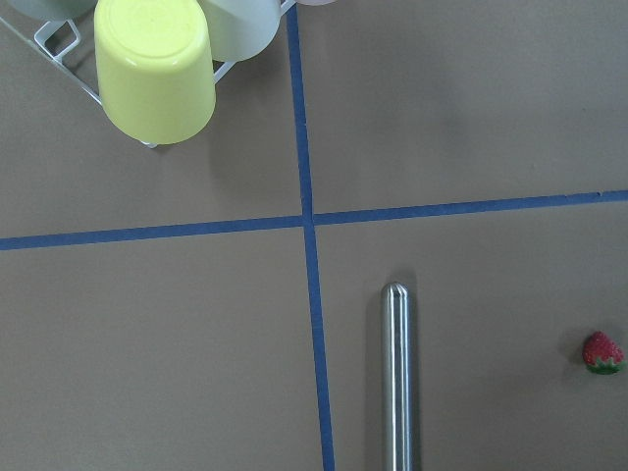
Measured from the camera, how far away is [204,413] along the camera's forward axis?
0.387 metres

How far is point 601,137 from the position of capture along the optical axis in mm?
412

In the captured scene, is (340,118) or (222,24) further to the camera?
(340,118)

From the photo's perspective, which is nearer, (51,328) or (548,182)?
(51,328)

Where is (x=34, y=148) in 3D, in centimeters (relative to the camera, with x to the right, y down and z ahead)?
(-23.6, -7.6, 38.4)

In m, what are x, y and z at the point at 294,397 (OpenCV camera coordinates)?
(-0.017, 0.137, 0.391)

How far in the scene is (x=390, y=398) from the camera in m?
0.386

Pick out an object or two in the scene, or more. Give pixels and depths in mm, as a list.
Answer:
- upturned yellow tumbler [155,70]: 241 mm

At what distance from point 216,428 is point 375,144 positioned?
0.279 metres

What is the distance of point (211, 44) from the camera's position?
29.5cm

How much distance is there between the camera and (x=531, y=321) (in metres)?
0.405

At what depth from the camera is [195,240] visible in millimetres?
390

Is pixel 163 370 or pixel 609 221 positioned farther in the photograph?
pixel 609 221

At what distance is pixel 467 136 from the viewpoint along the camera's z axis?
40.5cm

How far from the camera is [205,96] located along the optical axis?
11.38 inches

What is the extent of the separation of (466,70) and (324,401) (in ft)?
1.042

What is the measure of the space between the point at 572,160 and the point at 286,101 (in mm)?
262

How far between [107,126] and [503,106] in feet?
1.137
